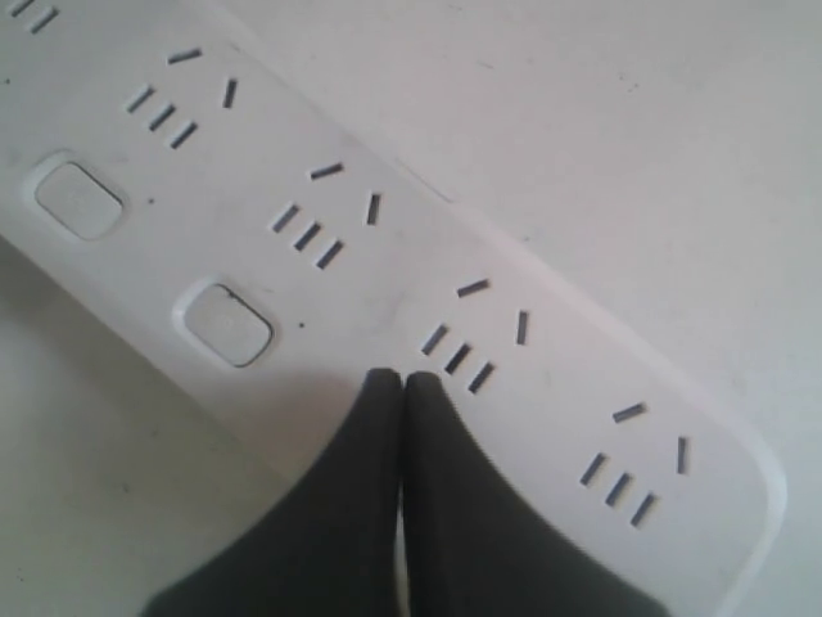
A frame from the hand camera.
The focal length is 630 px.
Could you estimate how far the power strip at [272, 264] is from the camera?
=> It's about 12.7 cm away.
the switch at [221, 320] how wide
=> It measures about 1.1 cm.
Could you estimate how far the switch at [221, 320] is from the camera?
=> The camera is 12.4 cm from the switch at [221, 320].
